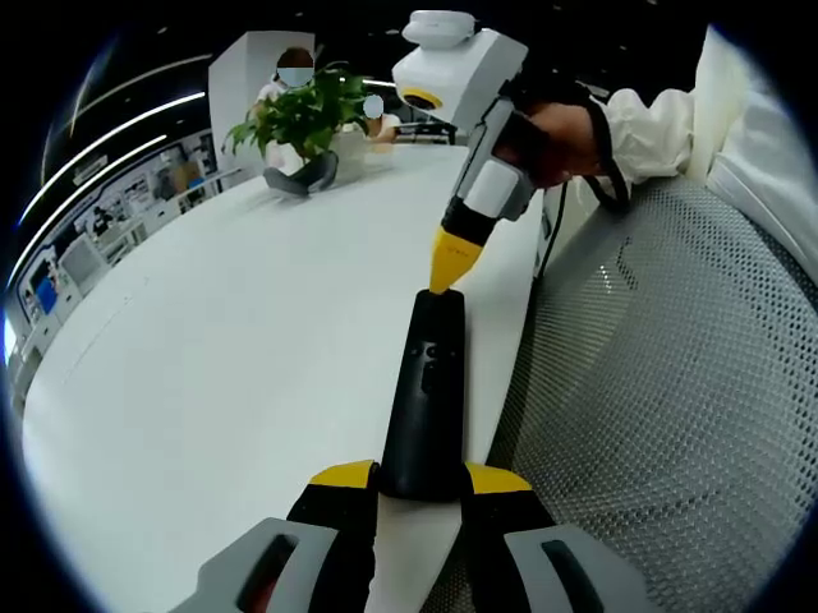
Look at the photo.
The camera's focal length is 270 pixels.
**Measure the width of the black remote from the image. (Unit: cm) Leave out the unit.**
3.6

**Estimate the true distance between the green potted plant at pixel (300,115) and the broad white worktop at pixel (217,383). (Unit: cm) Leave out the unit.**
57.7

